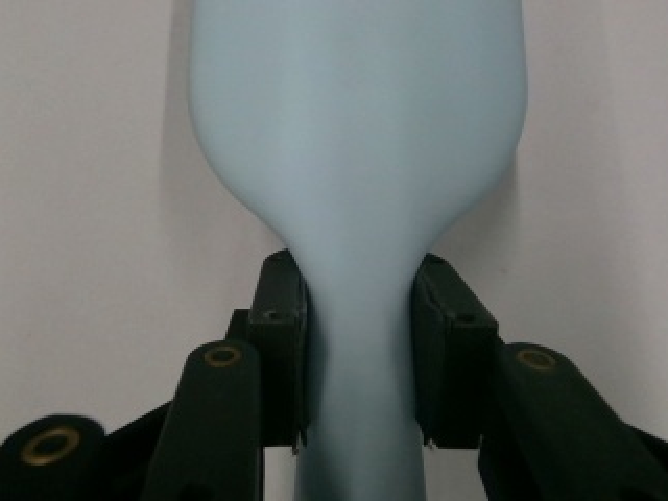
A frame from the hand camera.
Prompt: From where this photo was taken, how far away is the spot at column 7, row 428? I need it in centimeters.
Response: 11.1

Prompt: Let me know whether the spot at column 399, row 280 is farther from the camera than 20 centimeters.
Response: Nope.

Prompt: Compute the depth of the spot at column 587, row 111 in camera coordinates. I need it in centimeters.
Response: 14.1

